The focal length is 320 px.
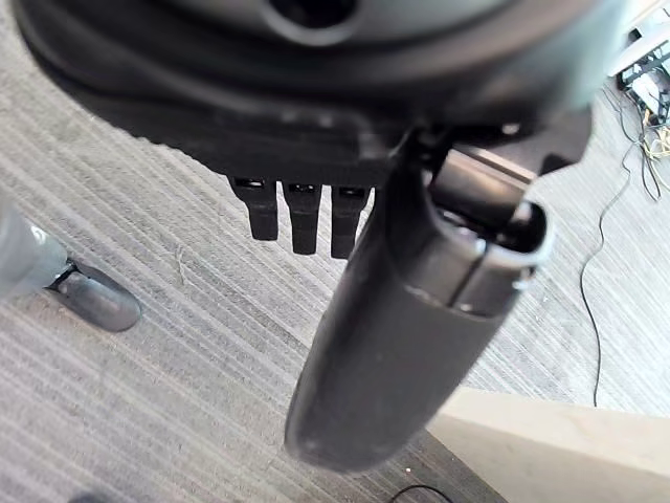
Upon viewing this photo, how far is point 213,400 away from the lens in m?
0.591

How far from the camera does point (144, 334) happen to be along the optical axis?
1.888 feet

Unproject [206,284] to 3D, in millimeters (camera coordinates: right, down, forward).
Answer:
(-281, 41, 625)

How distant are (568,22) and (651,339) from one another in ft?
5.044

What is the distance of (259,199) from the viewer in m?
0.123

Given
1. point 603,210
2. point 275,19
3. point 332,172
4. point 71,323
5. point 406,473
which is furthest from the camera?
point 603,210

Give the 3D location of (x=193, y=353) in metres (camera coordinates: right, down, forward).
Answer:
(-0.293, 0.168, 0.595)

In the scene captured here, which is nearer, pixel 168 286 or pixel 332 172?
pixel 332 172

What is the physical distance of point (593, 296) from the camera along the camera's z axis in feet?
3.452

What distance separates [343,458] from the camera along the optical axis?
92 mm

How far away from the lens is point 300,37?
45mm

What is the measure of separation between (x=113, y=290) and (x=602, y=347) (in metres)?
1.327

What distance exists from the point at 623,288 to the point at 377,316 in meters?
1.434

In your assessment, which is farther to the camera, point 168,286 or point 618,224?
point 618,224

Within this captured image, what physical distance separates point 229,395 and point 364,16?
0.667 m

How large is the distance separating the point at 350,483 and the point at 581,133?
0.753m

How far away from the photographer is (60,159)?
58.1 centimetres

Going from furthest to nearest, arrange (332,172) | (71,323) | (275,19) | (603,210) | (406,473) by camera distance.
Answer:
(603,210)
(406,473)
(71,323)
(332,172)
(275,19)

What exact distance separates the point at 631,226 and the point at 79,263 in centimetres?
171.5

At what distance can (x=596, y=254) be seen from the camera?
110.8 cm

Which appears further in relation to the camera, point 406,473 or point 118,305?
point 406,473

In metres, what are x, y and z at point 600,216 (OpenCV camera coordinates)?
(0.922, -0.174, 1.164)

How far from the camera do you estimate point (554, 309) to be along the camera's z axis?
972 mm
